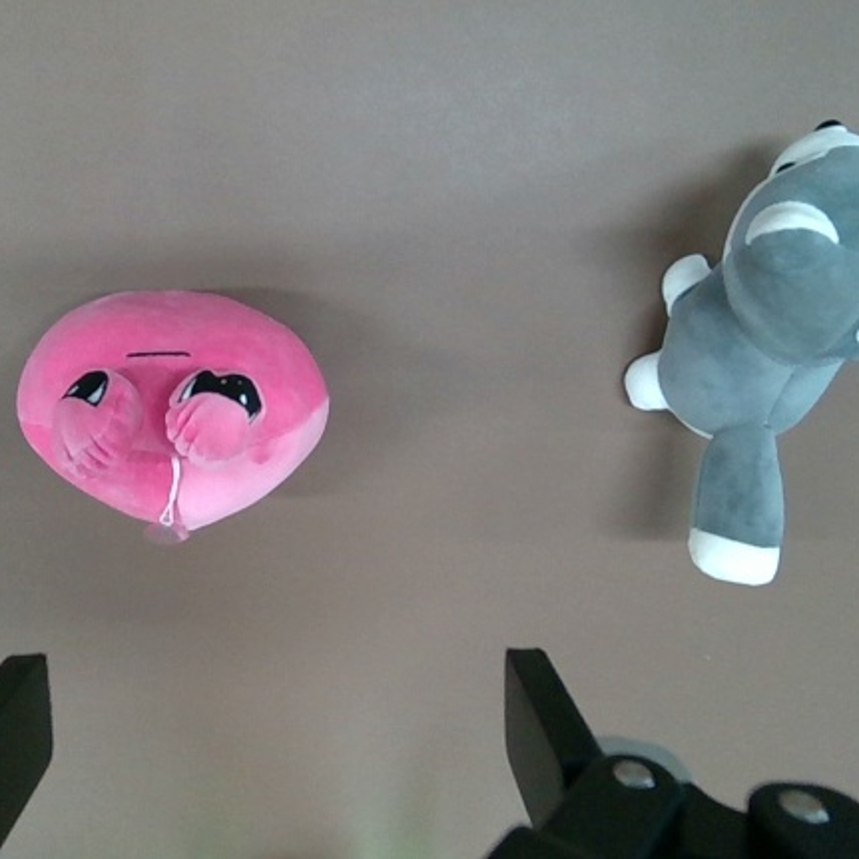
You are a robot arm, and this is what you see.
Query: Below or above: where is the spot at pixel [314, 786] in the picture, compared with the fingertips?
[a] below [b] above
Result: [a] below
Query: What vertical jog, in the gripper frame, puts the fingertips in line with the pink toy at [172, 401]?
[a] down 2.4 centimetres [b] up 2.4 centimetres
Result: [b] up 2.4 centimetres
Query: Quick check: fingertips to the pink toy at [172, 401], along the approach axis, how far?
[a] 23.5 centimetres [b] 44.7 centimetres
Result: [a] 23.5 centimetres
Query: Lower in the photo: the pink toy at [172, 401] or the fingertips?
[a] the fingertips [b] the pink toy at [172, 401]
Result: [a] the fingertips
